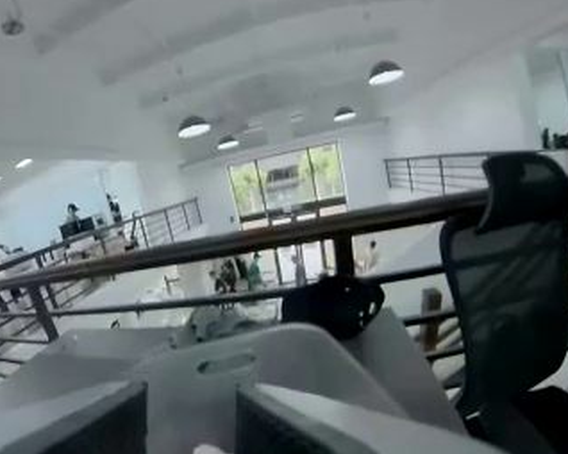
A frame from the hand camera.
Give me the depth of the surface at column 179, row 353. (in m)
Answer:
The camera is 0.306 metres from the surface at column 179, row 353.
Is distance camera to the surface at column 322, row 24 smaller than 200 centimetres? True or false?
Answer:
False
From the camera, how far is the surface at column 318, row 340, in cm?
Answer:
Estimated at 32.5 centimetres.
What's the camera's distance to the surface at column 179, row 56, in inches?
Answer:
Looks like 148.4 inches.
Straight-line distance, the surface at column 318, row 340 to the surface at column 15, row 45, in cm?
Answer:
Best guess: 398.8 centimetres.
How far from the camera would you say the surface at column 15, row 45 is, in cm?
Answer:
The depth is 173.2 centimetres.
